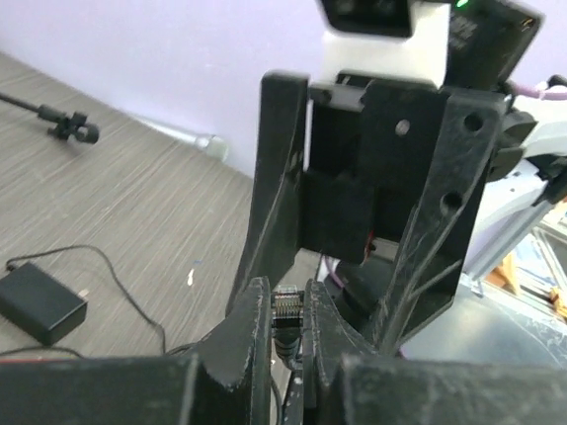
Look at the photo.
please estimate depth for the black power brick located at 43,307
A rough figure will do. 38 cm.
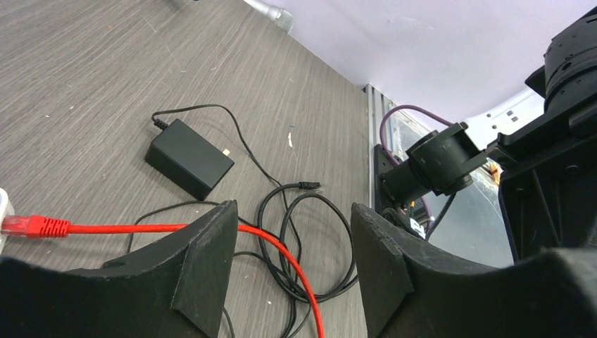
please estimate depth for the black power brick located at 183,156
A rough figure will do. 29 cm.
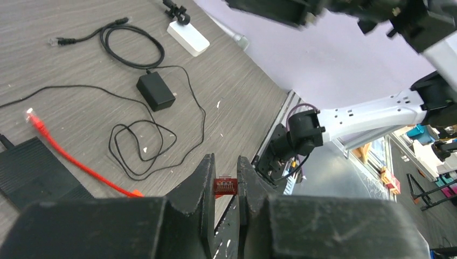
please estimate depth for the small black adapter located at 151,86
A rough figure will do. 46 cm.
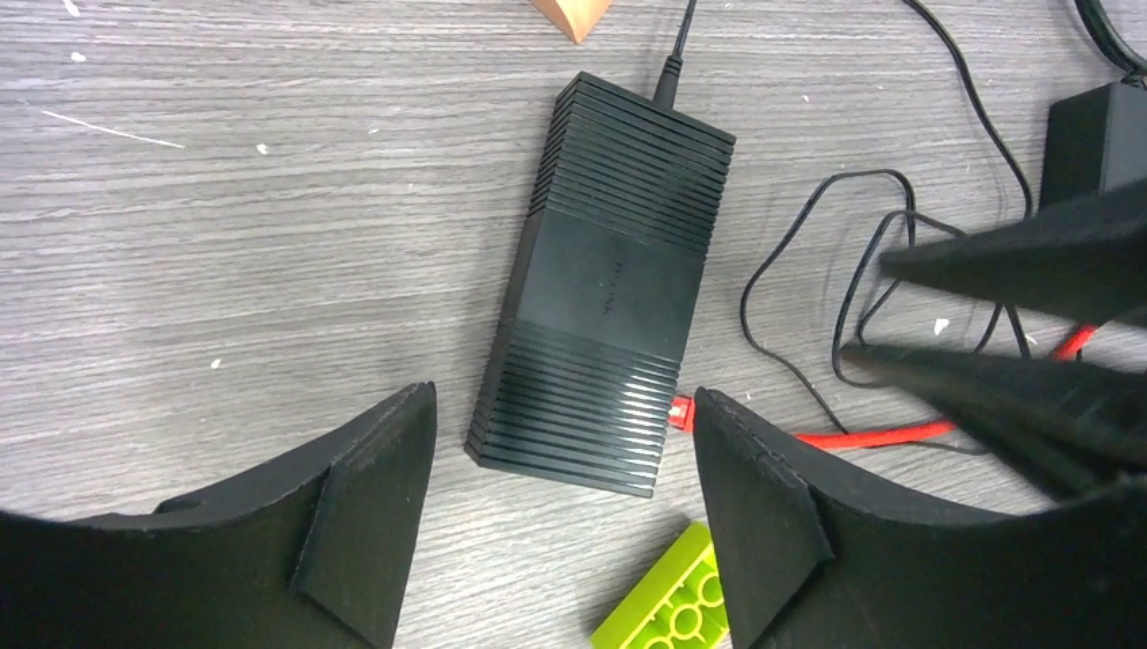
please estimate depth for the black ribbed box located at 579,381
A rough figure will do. 20 cm.
